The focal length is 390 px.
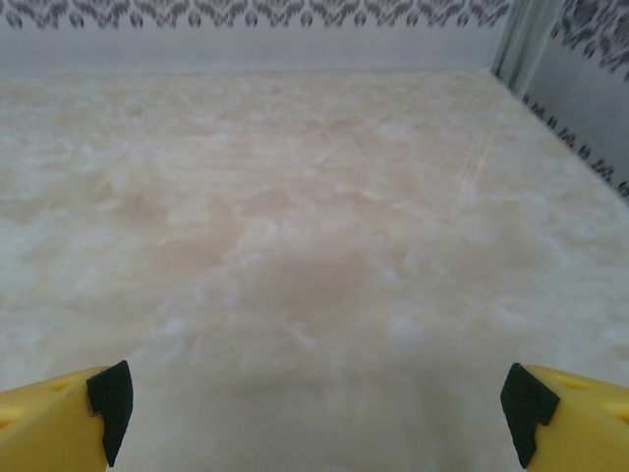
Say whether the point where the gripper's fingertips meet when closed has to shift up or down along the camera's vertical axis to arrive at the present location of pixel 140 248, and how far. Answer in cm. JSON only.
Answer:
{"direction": "up", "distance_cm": 3.1}

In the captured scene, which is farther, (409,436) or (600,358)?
(600,358)

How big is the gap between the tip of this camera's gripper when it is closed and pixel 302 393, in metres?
0.083

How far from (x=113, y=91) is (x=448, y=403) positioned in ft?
1.284

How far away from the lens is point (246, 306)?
201 mm

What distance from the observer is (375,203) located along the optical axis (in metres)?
0.264

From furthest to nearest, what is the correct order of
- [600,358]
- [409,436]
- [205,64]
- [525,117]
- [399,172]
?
[205,64]
[525,117]
[399,172]
[600,358]
[409,436]

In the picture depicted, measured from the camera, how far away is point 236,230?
24.1cm

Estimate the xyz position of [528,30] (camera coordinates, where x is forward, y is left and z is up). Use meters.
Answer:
(0.433, -0.242, 0.237)

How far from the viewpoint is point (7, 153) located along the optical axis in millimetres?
293

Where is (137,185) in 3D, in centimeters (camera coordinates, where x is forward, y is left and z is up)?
(27.0, 12.5, 3.9)

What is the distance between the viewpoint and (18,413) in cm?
6.9

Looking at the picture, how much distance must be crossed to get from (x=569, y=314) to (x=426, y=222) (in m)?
0.094

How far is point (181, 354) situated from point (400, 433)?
0.340 ft

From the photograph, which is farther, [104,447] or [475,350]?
[475,350]

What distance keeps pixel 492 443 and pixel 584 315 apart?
0.095 metres

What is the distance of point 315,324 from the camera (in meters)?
0.195

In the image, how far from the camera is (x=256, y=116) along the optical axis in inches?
13.62

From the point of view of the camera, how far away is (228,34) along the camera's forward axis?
1.383 ft

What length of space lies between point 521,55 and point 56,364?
526 mm

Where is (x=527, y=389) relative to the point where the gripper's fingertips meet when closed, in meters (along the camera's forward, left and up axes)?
(-0.010, -0.046, 0.003)

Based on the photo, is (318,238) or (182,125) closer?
(318,238)

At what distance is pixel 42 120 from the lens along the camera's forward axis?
0.330 metres

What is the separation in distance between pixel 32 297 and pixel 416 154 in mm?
272

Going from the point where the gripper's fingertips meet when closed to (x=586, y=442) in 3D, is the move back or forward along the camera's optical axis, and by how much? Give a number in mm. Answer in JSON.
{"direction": "back", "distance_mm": 27}

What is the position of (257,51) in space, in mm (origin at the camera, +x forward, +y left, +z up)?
(434, 65, 213)

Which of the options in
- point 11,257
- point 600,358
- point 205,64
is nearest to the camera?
point 600,358
